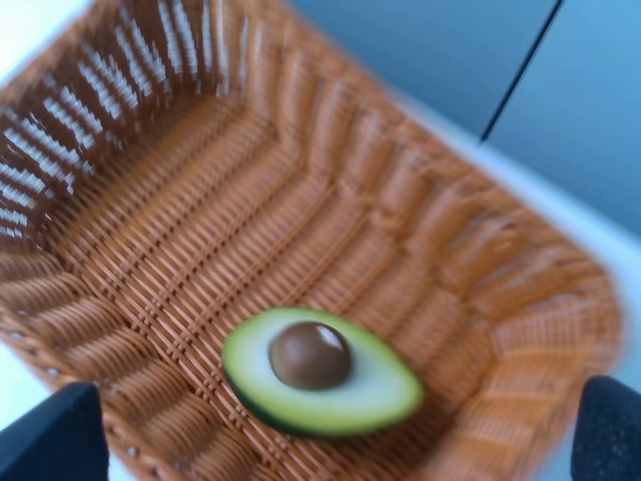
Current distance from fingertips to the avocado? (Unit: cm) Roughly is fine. 15
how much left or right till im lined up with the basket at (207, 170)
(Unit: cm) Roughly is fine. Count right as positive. -7
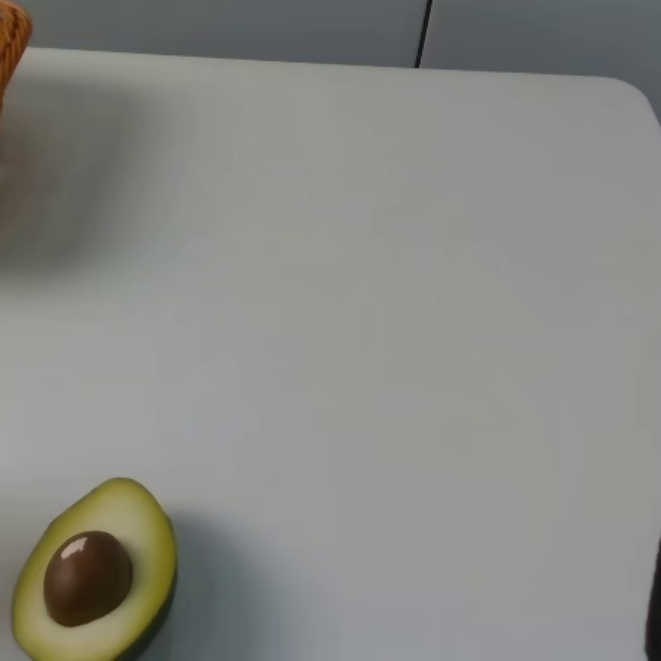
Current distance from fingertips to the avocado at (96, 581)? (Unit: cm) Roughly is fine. 24
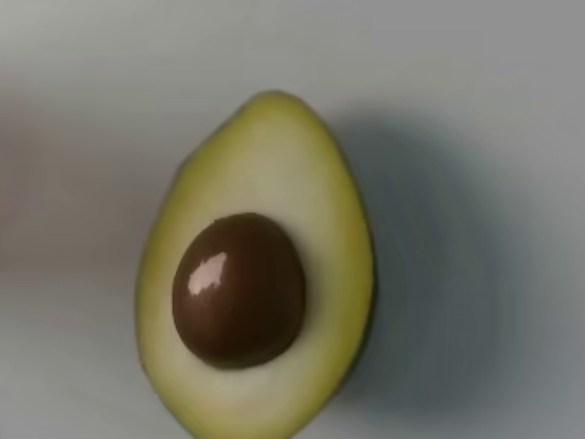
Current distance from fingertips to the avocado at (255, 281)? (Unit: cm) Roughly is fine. 15
